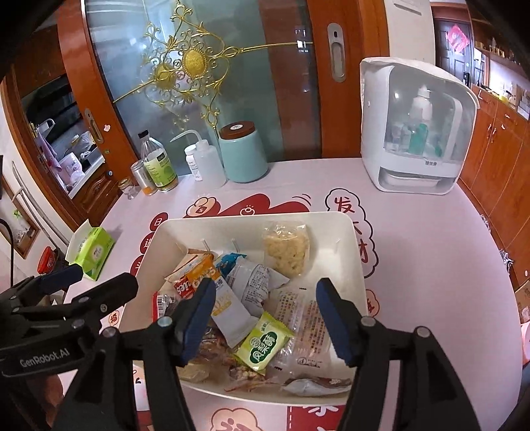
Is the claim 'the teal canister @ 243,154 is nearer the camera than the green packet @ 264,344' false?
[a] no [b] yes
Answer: b
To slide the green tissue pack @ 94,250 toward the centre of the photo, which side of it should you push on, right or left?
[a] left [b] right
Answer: a
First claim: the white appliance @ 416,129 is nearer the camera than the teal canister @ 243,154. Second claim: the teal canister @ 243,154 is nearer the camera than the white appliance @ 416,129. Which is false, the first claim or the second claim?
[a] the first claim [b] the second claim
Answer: b
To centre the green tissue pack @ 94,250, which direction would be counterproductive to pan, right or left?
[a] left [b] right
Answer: b
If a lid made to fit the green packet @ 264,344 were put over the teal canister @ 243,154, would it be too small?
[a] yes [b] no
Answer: a
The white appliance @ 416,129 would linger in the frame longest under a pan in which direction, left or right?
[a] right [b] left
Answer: a
